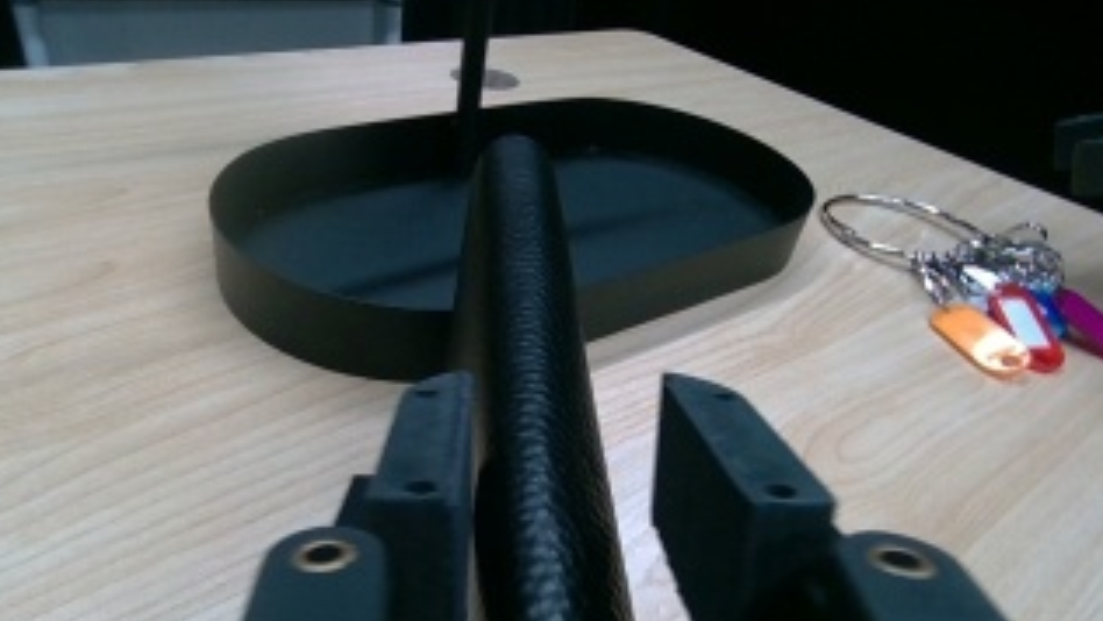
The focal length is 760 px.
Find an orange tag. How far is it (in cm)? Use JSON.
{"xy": [982, 340], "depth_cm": 32.3}
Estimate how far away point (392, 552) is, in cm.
7.4
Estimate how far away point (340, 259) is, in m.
0.316
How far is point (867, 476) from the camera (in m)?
0.255
